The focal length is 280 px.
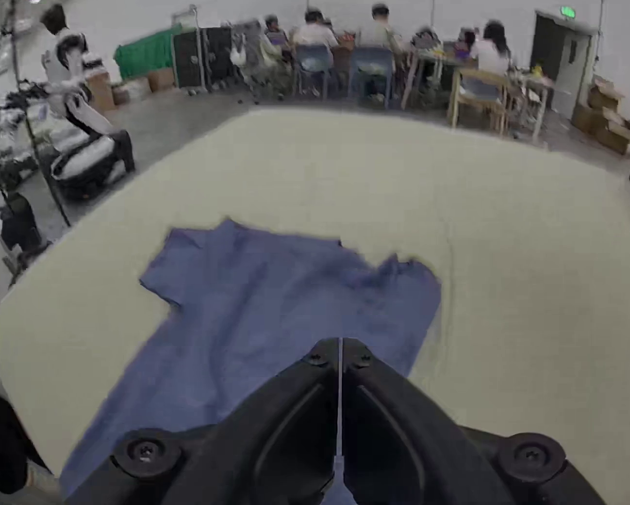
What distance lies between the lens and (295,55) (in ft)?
9.272

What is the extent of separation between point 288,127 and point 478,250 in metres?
0.861

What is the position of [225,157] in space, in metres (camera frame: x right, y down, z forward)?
(-0.290, -0.295, 0.821)

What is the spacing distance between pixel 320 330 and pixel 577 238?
64.4 cm

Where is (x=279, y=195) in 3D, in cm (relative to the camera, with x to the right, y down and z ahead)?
(-8.5, -13.1, 63.2)

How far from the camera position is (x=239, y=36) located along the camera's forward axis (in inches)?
101.38

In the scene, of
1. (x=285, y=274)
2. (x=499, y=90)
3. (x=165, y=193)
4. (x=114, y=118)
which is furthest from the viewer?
(x=114, y=118)

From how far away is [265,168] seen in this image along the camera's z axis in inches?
29.37

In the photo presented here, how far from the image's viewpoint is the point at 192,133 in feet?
8.560

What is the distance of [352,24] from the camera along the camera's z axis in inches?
164.44

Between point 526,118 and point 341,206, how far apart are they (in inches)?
156.33

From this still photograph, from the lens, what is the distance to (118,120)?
3825 mm

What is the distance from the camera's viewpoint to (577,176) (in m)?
0.703

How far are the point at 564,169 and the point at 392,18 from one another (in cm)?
520.2

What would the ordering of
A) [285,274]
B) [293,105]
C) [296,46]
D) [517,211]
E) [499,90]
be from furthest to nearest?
[293,105] → [296,46] → [499,90] → [517,211] → [285,274]

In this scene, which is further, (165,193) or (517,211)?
(165,193)

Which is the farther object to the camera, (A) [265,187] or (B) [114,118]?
(B) [114,118]

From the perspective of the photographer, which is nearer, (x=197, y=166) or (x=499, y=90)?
(x=197, y=166)

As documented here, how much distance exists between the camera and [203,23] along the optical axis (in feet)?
16.178

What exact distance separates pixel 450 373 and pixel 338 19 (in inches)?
242.42

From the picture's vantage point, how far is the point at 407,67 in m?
2.706

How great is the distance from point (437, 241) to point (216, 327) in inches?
16.25

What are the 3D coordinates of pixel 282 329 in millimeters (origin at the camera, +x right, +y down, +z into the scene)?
(-46, 108, 378)
